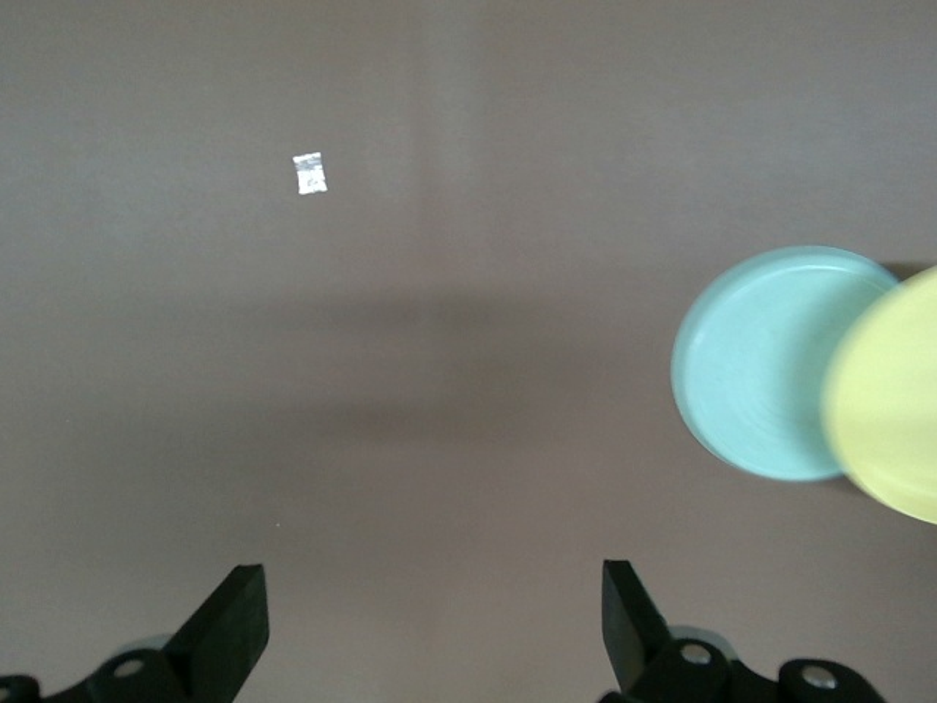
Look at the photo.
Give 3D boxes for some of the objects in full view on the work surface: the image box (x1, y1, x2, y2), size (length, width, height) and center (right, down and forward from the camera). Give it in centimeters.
1. light blue plate: [672, 246, 897, 480]; [17.2, 13.3, 2.0]; [22.2, 1.0, 41.4] cm

